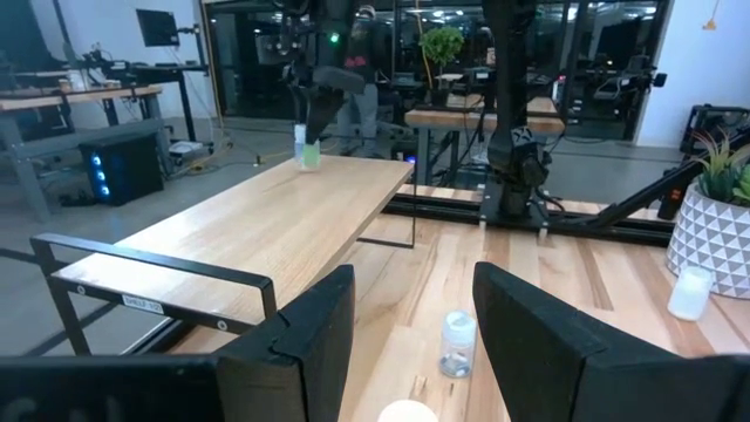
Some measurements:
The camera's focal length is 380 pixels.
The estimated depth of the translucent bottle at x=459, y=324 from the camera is 37.0 cm.
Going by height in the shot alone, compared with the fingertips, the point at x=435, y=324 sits lower.
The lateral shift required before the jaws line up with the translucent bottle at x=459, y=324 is 6.8 cm to the right.
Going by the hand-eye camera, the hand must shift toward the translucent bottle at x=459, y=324 down.
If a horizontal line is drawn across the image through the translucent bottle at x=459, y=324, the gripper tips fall above it.
